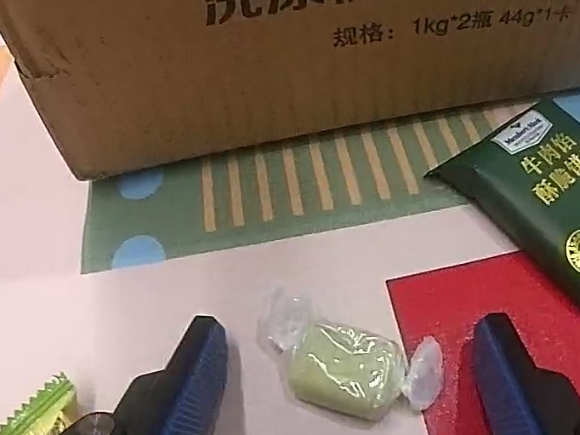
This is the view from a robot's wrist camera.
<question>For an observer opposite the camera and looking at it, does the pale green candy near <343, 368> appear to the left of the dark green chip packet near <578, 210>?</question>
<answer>no</answer>
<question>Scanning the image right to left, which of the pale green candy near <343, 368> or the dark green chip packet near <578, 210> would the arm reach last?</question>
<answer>the pale green candy</answer>
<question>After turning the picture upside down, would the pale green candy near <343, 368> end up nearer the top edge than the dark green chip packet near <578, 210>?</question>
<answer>yes</answer>
